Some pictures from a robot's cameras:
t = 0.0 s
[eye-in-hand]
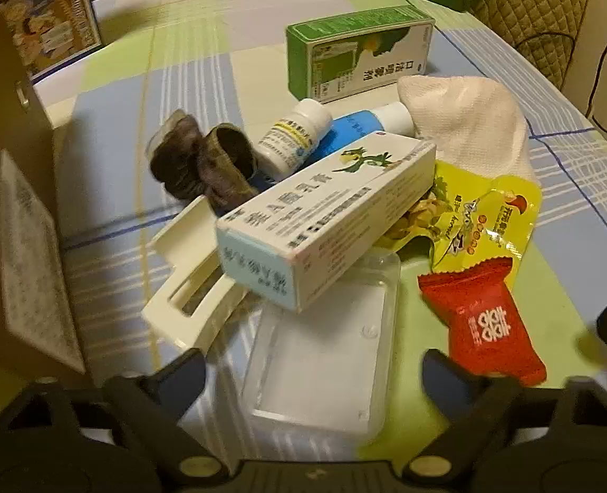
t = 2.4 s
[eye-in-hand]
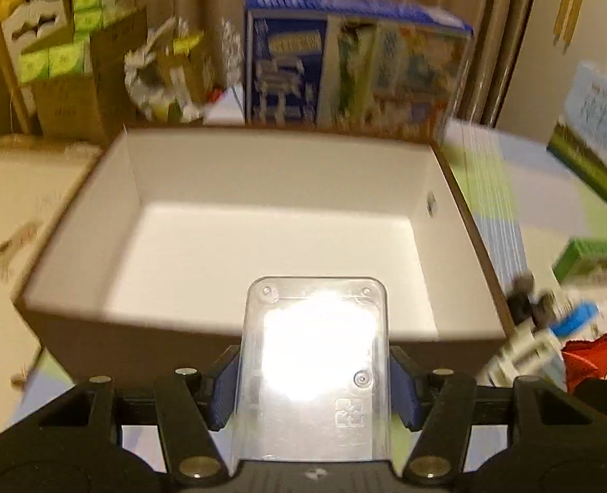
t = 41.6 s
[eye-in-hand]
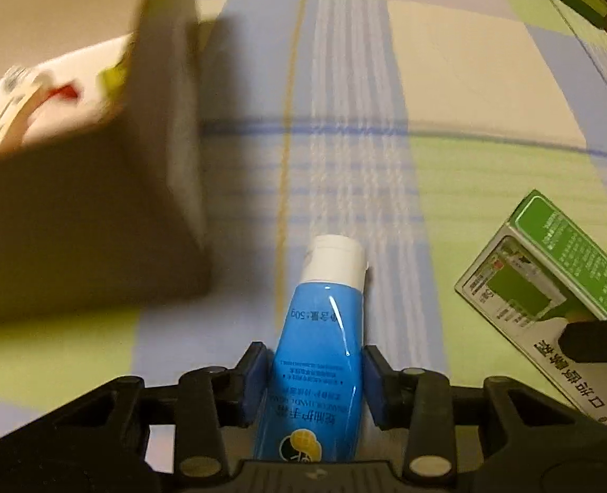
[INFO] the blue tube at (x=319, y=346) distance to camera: 14.4 cm
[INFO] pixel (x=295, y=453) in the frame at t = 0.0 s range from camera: 15.1 cm
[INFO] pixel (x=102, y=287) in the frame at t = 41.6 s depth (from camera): 15.1 cm
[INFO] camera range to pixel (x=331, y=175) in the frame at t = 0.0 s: 17.0 cm
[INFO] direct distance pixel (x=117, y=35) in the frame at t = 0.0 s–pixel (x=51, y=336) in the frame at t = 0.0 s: 36.7 cm
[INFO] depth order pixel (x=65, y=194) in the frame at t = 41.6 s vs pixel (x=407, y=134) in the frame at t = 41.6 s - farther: Pixel (x=407, y=134) in the frame at t = 41.6 s
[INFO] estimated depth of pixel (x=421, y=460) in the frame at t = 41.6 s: 5.9 cm
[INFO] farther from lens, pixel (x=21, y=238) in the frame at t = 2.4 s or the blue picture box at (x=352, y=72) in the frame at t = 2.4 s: Pixel (x=21, y=238) in the frame at t = 2.4 s
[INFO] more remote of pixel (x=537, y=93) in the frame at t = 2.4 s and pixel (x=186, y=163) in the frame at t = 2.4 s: Pixel (x=537, y=93) in the frame at t = 2.4 s
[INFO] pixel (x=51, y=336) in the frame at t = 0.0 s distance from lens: 13.9 cm
